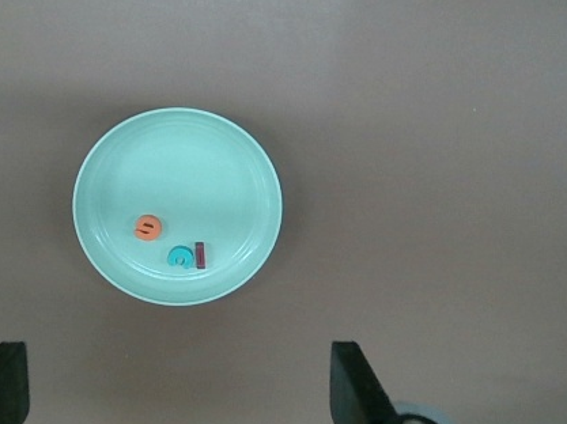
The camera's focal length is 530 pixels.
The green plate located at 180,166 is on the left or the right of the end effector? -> left
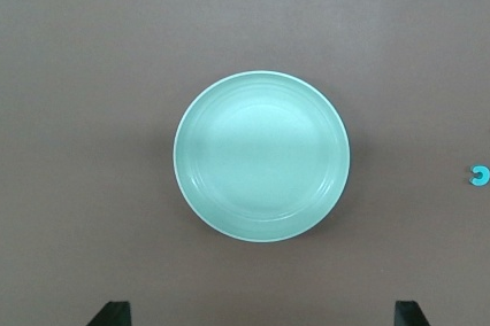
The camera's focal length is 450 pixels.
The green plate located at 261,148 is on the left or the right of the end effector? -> left
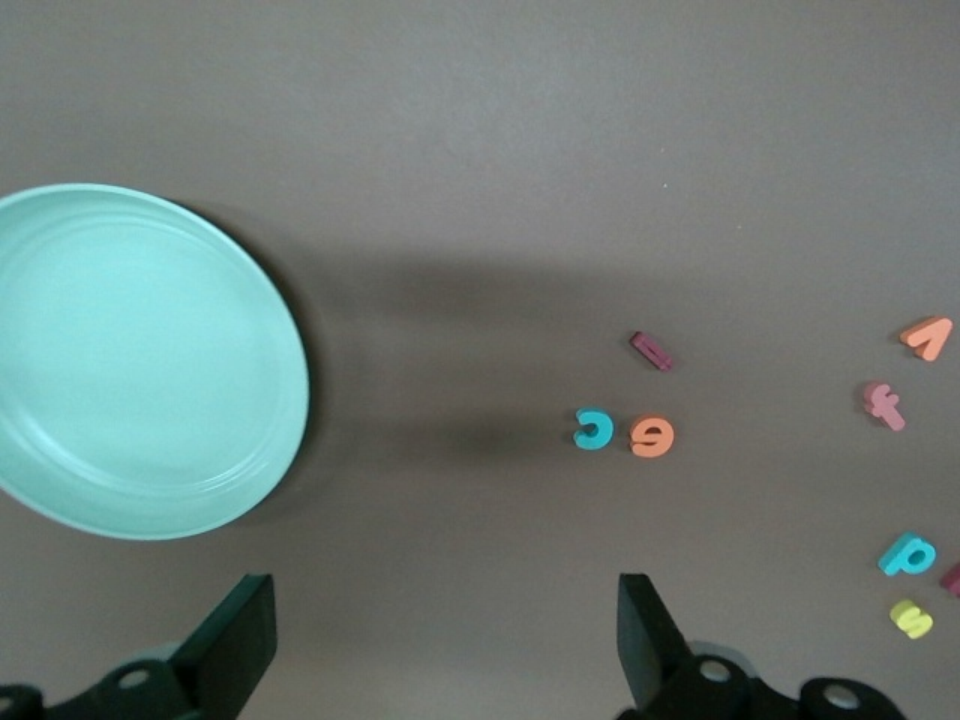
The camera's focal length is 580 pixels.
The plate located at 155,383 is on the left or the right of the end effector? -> left
